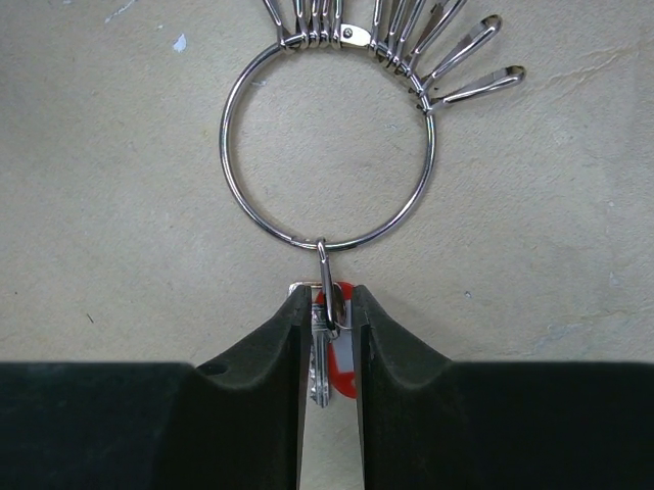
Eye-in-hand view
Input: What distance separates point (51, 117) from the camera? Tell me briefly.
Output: The scene depth at point (51, 117) is 0.173 metres.
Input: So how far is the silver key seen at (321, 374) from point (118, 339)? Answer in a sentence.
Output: Point (118, 339) lies at a distance from the silver key seen at (321, 374) of about 0.094 metres.
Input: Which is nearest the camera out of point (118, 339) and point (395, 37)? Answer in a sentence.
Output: Looking at point (118, 339) and point (395, 37), what sits nearer the lens is point (395, 37).
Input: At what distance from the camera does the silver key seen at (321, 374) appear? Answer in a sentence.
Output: The scene depth at the silver key seen at (321, 374) is 0.164 metres.
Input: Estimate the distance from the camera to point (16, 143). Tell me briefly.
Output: The camera sees point (16, 143) at a depth of 0.176 metres.
